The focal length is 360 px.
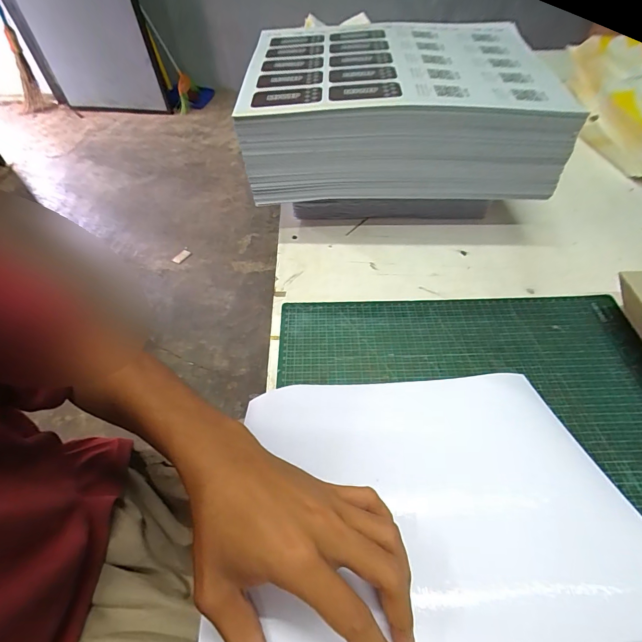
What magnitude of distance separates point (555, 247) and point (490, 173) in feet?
0.575

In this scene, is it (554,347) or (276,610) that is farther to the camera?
(554,347)

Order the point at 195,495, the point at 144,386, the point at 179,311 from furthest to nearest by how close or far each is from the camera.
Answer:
the point at 179,311 → the point at 144,386 → the point at 195,495

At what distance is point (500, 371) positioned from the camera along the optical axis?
424 mm

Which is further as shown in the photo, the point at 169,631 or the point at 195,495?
the point at 169,631

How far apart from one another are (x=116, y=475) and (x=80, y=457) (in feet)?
0.142

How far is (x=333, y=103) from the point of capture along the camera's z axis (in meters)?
0.437

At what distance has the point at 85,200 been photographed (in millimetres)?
2104

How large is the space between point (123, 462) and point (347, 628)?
34.7 cm

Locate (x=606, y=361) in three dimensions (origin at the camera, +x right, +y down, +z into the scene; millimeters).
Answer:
(344, 49, 429)

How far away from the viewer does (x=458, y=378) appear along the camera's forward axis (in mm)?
416

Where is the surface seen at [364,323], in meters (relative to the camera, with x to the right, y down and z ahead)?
(0.057, 0.003, 0.475)

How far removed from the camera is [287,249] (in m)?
0.578

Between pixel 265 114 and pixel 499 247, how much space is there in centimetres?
39.4

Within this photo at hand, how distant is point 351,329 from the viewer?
0.469 metres

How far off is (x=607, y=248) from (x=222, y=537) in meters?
0.652

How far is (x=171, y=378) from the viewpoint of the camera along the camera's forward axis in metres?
0.315

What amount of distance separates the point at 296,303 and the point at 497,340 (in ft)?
0.873

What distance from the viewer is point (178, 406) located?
0.276 m

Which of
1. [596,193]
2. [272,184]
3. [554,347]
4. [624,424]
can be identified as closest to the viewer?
[624,424]

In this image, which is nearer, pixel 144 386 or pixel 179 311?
pixel 144 386

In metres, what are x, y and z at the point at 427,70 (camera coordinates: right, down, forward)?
(0.142, -0.335, 0.477)

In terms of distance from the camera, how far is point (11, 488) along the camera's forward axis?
11.25 inches
